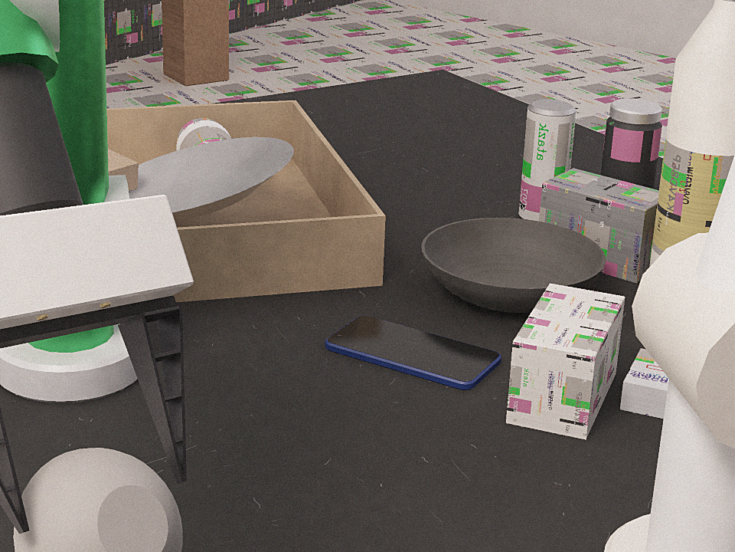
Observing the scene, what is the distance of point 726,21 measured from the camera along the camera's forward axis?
1.283 metres

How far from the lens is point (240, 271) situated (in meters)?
1.338

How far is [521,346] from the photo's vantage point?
43.62 inches

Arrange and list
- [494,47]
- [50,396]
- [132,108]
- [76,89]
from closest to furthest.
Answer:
[76,89] → [50,396] → [132,108] → [494,47]

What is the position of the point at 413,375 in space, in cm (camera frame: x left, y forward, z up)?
(-4.1, 120.9, -8.7)

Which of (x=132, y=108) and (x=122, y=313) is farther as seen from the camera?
(x=132, y=108)

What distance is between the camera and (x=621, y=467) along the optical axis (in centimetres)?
108.3

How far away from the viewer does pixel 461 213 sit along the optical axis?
157.9cm

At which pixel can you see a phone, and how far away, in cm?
(414, 352), 123.5 cm

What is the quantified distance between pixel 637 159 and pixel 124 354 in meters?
0.640

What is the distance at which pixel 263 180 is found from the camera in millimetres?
1374

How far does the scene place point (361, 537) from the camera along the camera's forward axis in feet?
3.223

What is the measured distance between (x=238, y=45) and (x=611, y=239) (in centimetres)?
341.5

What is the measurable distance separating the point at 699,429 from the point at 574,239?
0.585 metres

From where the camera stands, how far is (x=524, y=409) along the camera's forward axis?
1128 millimetres

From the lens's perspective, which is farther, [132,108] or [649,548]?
[132,108]

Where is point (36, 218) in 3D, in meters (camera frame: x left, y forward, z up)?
(0.150, 0.624, 0.026)

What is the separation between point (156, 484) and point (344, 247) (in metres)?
0.730
